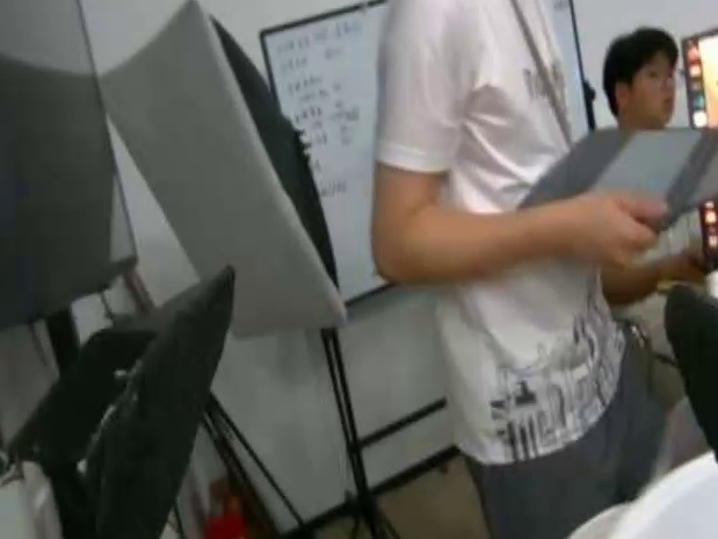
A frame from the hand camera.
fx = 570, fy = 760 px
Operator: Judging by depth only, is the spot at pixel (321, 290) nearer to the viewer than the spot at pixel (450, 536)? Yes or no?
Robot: Yes
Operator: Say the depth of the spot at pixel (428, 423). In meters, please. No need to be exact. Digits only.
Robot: 2.9
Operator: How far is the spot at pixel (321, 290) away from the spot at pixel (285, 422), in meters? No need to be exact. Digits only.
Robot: 1.3
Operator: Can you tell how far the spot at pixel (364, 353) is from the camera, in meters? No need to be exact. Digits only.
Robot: 2.9
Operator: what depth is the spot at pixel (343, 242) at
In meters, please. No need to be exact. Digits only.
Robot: 2.7
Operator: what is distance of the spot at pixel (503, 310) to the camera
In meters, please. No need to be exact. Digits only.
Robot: 0.8
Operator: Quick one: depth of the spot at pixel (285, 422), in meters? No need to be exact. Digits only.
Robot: 2.8
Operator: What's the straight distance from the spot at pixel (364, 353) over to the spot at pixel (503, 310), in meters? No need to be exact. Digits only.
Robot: 2.1
